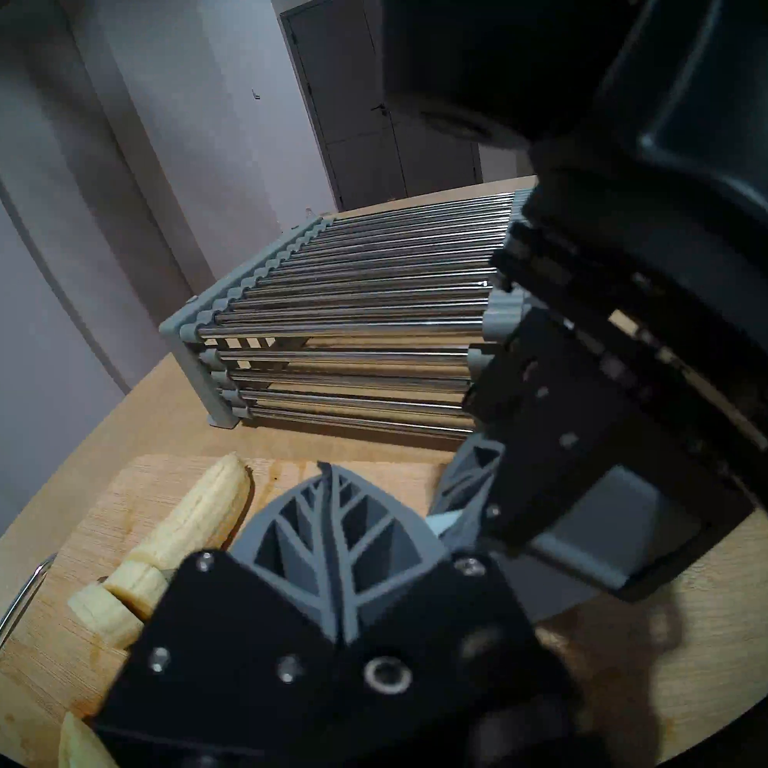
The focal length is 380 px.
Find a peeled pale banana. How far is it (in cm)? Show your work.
Pixel: (204, 518)
Opposite edges: (91, 629), (249, 481)
Span in pixels = sqrt((249 - 91)**2 + (629 - 481)**2) = 216 px
True span ~ 9.5 cm
Depth = focal length * true span / span in pixels = 380 * 9.5 / 216 = 16.7 cm
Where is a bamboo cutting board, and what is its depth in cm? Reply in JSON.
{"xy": [52, 667], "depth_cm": 13.6}
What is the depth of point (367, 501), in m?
0.100
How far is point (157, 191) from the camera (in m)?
1.677
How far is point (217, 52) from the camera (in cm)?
231.3
